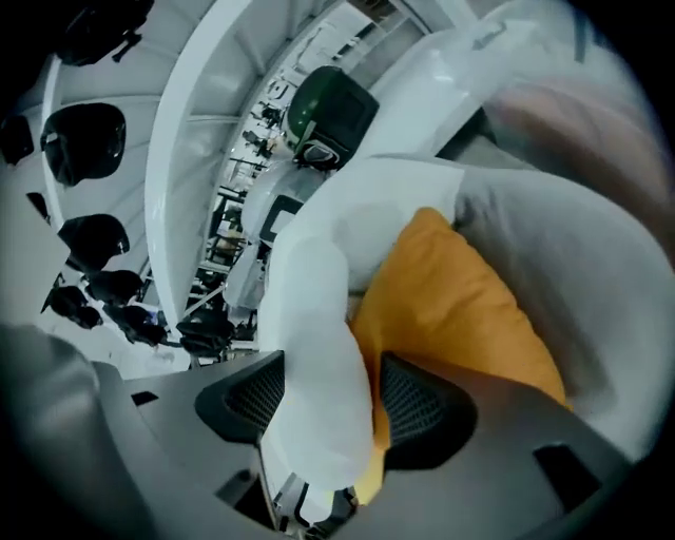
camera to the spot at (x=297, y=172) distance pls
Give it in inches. The camera is 18.8 inches from the spot at (x=297, y=172).
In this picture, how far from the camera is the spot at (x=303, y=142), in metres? It's about 0.432 metres away.
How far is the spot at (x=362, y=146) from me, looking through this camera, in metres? I'd say 0.432 metres.
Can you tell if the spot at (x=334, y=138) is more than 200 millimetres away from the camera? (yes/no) Yes
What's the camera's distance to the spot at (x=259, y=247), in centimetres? 92.2 centimetres.
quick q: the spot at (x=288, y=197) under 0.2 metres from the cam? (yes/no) No
